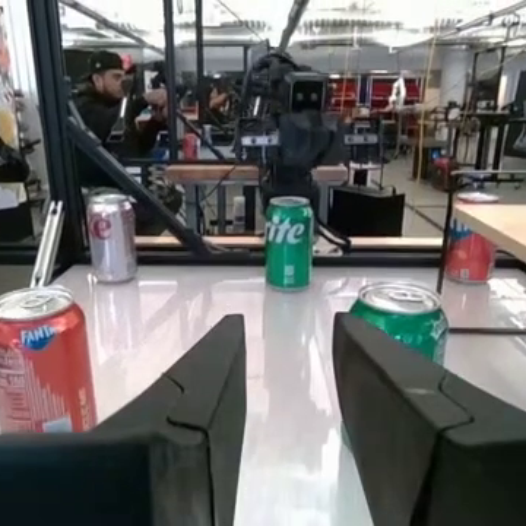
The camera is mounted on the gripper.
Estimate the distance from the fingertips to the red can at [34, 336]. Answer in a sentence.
From the fingertips, the distance to the red can at [34, 336] comes to 8.9 inches.
